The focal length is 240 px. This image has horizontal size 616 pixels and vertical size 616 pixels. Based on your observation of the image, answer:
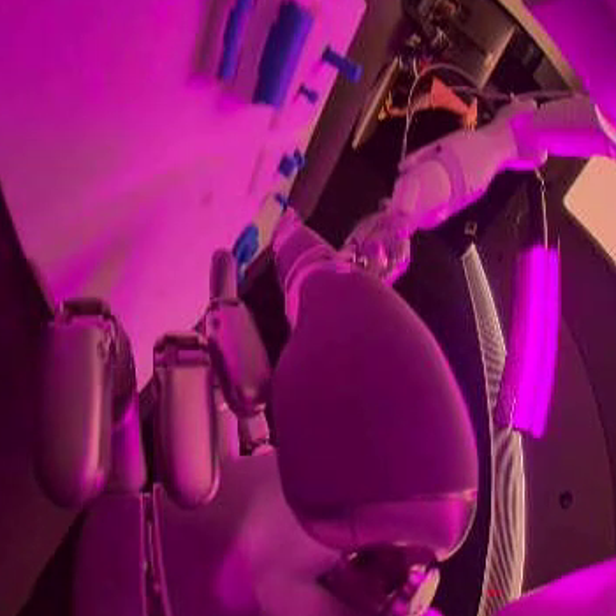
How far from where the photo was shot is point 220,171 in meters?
0.179

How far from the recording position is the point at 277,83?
0.428ft

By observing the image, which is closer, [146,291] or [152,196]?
[152,196]

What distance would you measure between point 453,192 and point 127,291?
0.483m

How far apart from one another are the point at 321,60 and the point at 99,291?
279 mm

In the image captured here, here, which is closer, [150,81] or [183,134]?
[150,81]

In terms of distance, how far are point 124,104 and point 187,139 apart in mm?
54

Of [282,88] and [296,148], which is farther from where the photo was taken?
[296,148]

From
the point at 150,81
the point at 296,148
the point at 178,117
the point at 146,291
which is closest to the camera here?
the point at 150,81

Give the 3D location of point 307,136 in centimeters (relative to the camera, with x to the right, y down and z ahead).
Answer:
(0.4, -20.9, 32.7)

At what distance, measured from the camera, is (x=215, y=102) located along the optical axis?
0.127 m

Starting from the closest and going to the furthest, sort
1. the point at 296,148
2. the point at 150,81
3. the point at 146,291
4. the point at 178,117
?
the point at 150,81, the point at 178,117, the point at 146,291, the point at 296,148

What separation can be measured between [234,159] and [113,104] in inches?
5.06

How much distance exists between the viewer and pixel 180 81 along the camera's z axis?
0.304 feet

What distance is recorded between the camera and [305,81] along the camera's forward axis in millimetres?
211

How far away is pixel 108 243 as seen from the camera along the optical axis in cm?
10.3

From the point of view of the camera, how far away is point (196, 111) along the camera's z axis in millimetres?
116

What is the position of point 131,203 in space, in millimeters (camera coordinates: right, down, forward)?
(-101, -50, 107)

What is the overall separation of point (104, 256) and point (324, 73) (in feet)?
0.954

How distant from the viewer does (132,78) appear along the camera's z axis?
6.7cm

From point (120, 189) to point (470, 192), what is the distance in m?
0.508

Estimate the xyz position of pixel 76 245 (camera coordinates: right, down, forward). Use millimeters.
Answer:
(-116, -27, 81)

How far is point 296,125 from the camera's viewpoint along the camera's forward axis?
0.856ft
